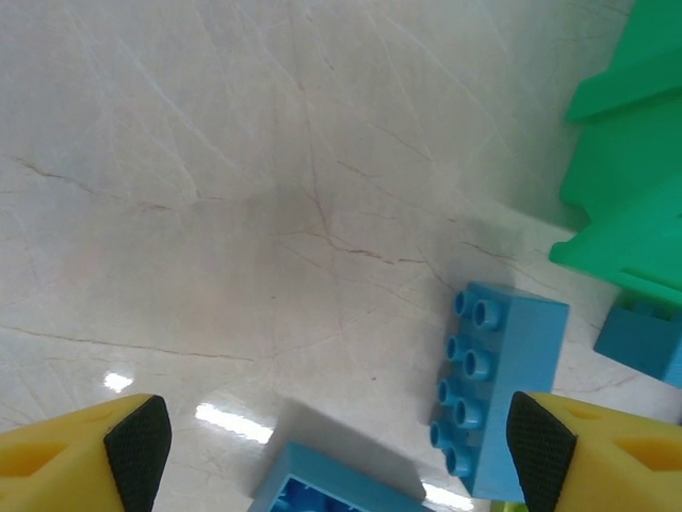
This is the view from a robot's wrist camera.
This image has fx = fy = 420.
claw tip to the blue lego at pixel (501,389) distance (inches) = 2.4
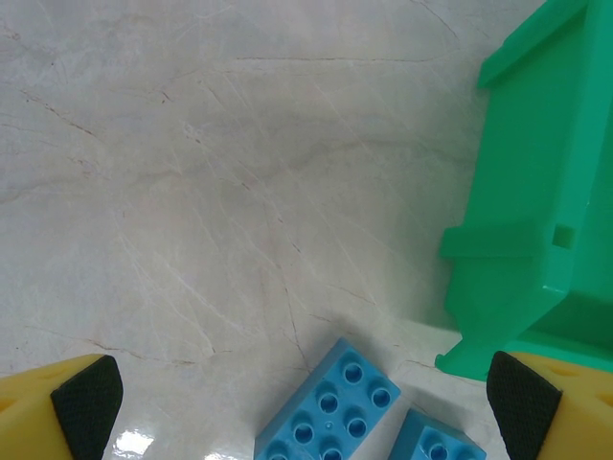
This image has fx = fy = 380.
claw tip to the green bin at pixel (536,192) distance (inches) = 4.1
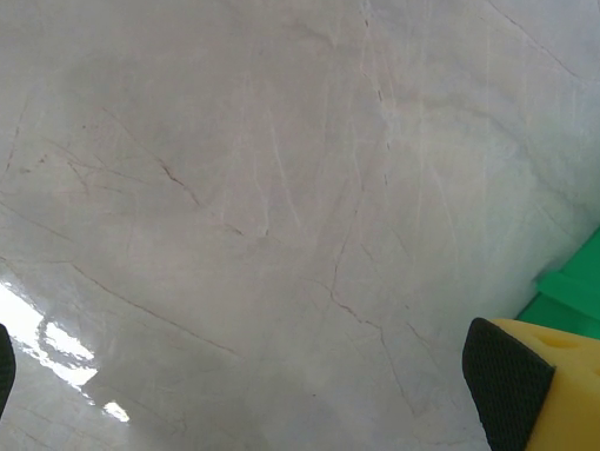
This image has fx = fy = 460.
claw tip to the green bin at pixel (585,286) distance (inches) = 8.4
